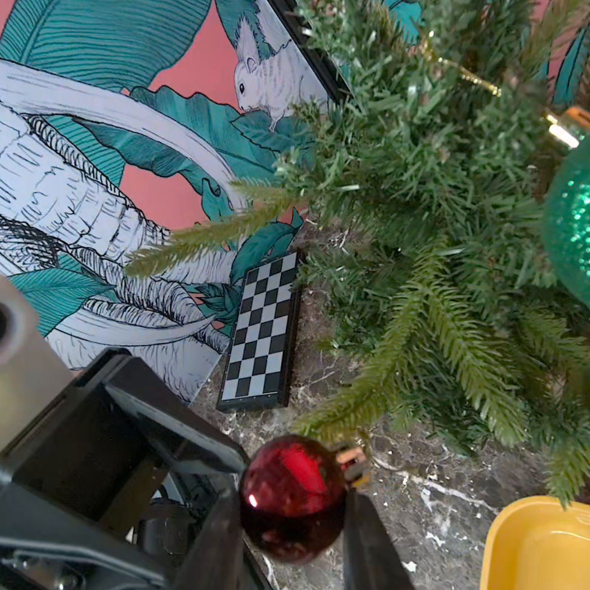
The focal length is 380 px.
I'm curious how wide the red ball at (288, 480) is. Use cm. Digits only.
2.5
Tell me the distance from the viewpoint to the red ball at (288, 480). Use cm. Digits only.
8.8
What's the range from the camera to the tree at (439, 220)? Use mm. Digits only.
212
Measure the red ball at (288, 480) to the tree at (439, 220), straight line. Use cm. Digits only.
17.2
